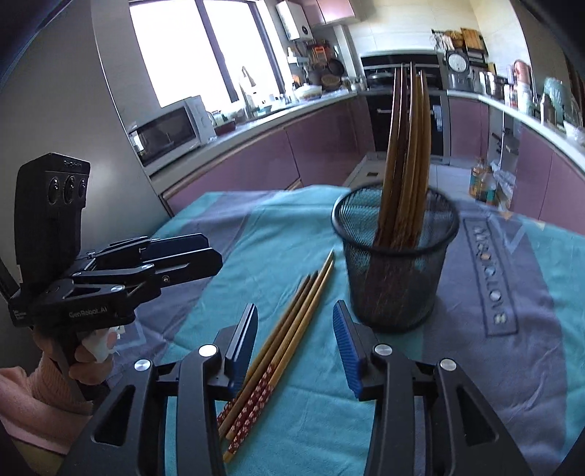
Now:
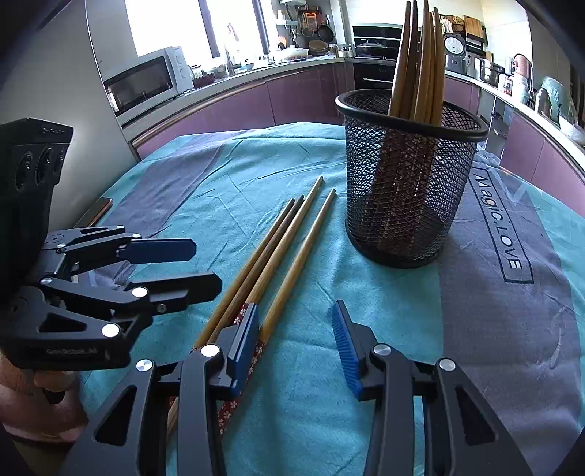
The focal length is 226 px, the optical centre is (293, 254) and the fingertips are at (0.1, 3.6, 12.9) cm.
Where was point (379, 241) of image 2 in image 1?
[374, 310]
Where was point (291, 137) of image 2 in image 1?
[308, 206]
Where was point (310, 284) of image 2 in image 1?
[319, 347]
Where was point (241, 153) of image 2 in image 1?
[265, 222]
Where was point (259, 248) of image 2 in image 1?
[281, 318]
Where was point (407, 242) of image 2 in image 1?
[397, 310]
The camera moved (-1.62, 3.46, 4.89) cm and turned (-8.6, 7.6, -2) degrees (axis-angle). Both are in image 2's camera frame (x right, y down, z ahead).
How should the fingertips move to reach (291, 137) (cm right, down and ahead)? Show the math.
In image 1: (308, 206)
Lens distortion: too large to triangulate
Depth by eye ≈ 27.9 cm
Right of the camera ≈ -0.3 cm
Down from the camera ≈ -15.9 cm
Offset = (right, down, depth) − fingertips = (-0.3, -15.9, 27.9) − (0.1, 3.6, 12.9) = (-0.4, -19.5, 15.0) cm
Between the fingers? no
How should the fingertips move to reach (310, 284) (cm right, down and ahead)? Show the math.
In image 1: (319, 347)
Lens distortion: too large to triangulate
Depth by eye ≈ 14.6 cm
Right of the camera = (x − centre x) × depth ÷ focal length = (310 − 293) × 14.6 ÷ 226 = 1.1 cm
Down from the camera = (y − centre y) × depth ÷ focal length = (284 − 254) × 14.6 ÷ 226 = 1.9 cm
Offset = (right, down, depth) − fingertips = (1.1, 1.9, 14.6) − (0.1, 3.6, 12.9) = (1.0, -1.7, 1.7) cm
Between the fingers? no
